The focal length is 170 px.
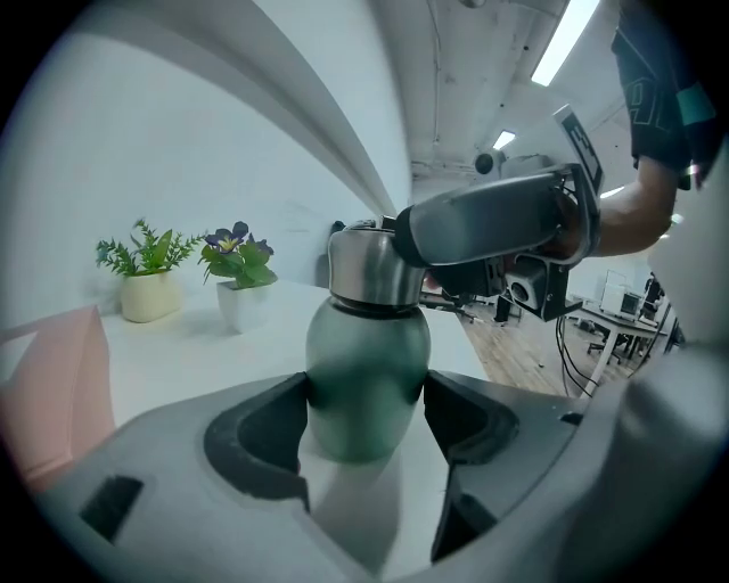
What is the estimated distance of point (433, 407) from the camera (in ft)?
0.237

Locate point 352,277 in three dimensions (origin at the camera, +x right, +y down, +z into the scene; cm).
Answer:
(-0.4, -0.5, 6.9)

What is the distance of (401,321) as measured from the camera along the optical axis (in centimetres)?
6.9

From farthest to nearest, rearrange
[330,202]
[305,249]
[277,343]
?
1. [330,202]
2. [305,249]
3. [277,343]

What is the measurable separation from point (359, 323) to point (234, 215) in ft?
1.851

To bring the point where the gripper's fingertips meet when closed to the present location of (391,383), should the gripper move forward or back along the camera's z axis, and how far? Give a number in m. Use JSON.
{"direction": "back", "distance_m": 0.042}

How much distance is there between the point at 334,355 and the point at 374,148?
1361mm

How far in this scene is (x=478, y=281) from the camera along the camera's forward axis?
140mm

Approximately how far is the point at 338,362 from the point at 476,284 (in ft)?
0.460

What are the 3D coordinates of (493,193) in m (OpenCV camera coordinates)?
(0.042, -0.031, 0.044)

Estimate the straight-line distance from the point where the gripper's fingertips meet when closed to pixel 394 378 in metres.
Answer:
0.045

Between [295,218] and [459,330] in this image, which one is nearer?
[459,330]

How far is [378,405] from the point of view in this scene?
0.069m

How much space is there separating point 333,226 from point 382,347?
103.8cm

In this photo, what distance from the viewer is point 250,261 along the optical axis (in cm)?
19.6

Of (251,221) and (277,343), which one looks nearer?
(277,343)

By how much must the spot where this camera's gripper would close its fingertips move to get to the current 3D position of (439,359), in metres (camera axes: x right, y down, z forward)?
(0.101, 0.047, 0.116)

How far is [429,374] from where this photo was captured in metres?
0.079

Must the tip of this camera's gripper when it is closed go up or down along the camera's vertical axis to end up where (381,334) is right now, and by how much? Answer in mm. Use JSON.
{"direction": "up", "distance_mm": 36}

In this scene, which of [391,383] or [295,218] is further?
[295,218]

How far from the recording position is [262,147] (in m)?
0.428

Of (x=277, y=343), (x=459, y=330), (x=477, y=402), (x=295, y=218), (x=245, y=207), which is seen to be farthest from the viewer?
(x=295, y=218)

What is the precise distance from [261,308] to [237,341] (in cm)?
6.0

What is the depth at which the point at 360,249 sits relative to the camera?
69 millimetres

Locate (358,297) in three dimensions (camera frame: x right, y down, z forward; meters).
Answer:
(-0.002, 0.003, 0.069)

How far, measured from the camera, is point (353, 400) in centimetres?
6.8

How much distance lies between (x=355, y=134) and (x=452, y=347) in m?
1.016
